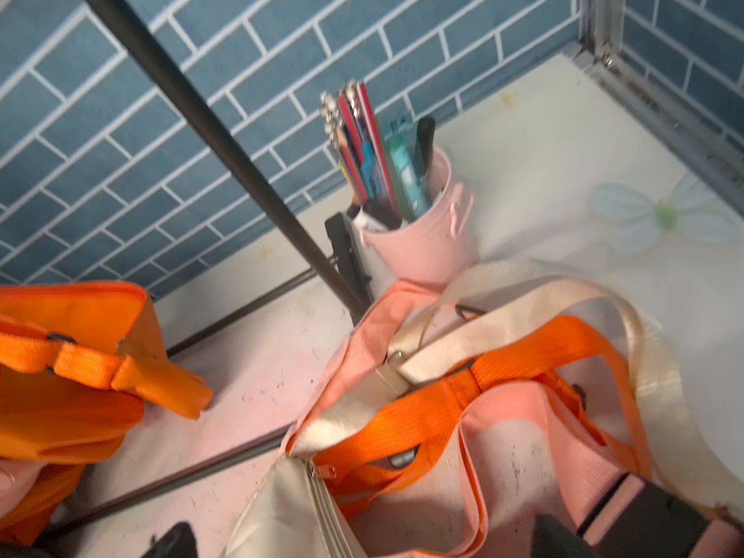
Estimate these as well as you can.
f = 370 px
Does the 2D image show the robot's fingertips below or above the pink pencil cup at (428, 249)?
below

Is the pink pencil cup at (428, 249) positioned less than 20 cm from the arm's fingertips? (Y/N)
N

